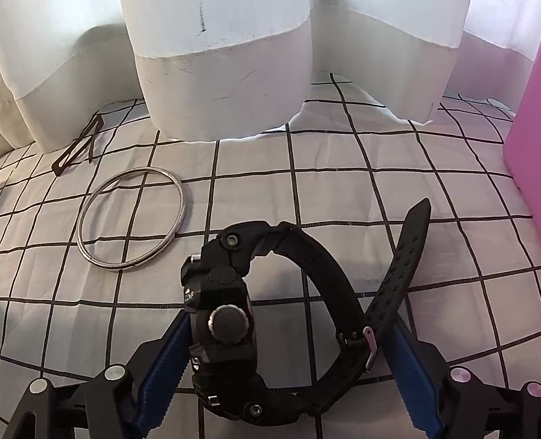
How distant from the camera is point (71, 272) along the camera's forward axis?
13.8 cm

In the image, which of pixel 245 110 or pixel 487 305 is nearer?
pixel 487 305

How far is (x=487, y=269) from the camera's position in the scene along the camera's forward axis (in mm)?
124

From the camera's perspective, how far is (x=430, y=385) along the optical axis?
62mm

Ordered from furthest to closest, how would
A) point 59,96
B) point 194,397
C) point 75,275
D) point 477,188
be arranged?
1. point 59,96
2. point 477,188
3. point 75,275
4. point 194,397

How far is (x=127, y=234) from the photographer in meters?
0.151

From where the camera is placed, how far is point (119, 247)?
0.478ft

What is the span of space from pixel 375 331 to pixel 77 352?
0.140 m

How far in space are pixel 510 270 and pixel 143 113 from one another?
30.1 cm

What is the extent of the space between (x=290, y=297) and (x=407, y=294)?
0.056 m

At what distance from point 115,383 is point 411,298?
125 mm

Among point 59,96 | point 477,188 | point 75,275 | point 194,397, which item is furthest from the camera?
point 59,96

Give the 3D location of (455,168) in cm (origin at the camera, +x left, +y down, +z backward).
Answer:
(-12.8, -3.9, -17.1)

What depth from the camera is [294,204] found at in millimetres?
156

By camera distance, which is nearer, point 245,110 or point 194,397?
point 194,397

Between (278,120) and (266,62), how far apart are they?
0.150 ft

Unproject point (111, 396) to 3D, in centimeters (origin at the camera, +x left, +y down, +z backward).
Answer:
(4.4, 4.6, -5.8)

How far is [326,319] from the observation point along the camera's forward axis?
0.118 meters

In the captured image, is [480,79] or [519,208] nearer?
[519,208]

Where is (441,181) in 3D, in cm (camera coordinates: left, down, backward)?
(-11.0, -2.7, -16.4)

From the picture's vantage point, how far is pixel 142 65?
148 millimetres

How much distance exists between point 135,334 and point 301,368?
0.078 metres

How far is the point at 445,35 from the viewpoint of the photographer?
0.440 feet
